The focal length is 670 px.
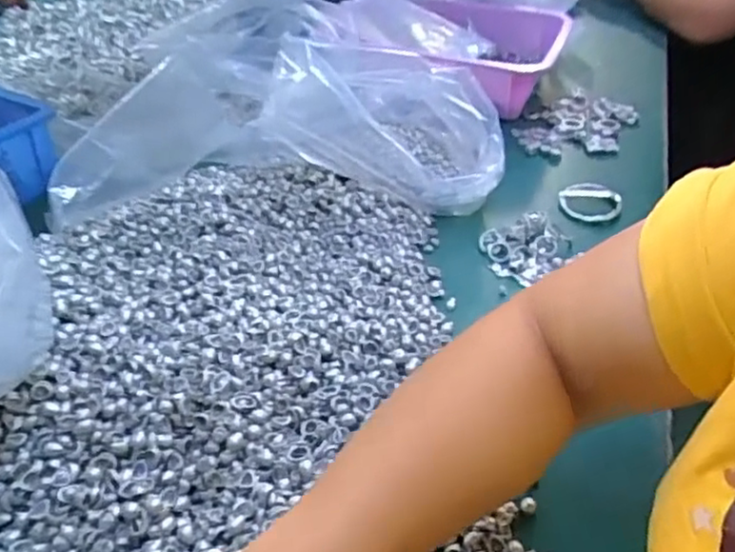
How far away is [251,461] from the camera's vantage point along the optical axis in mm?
420

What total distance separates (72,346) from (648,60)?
32.56 inches

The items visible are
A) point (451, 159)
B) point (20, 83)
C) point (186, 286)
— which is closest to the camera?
point (186, 286)

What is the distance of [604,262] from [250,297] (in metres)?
0.279

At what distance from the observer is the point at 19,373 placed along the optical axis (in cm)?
41.6

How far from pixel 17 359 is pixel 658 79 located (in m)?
0.875

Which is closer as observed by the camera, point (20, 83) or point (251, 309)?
point (251, 309)

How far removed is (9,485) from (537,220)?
469mm

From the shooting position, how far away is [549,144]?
745 millimetres

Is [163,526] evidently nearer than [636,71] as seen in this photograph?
Yes

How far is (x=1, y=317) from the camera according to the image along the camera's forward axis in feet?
1.423

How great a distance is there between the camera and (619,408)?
33.4 cm

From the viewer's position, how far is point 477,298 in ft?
1.820

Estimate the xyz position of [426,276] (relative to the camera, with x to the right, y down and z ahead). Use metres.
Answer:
(0.050, 0.000, 0.568)

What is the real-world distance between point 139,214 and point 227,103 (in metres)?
0.217

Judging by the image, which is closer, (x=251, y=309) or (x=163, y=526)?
(x=163, y=526)

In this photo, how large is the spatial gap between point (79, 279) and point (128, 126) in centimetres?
16.6

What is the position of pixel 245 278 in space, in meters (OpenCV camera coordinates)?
(-0.097, 0.002, 0.534)

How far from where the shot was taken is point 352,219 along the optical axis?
2.005 ft

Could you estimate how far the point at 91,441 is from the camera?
1.345 ft

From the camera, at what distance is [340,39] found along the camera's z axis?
756mm

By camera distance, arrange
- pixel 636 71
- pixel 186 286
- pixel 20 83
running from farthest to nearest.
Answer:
pixel 636 71, pixel 20 83, pixel 186 286

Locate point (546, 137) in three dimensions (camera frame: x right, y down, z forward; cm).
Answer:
(20.1, -15.6, 75.4)
